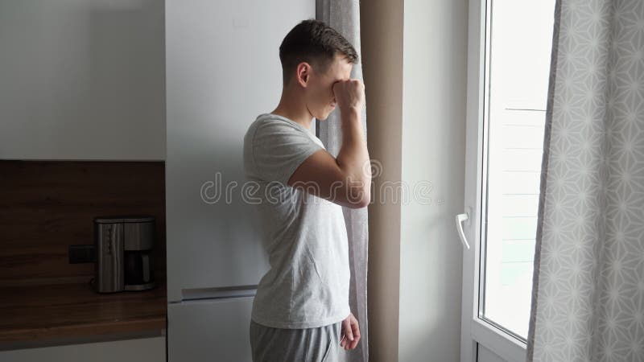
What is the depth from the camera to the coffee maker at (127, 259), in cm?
160.5
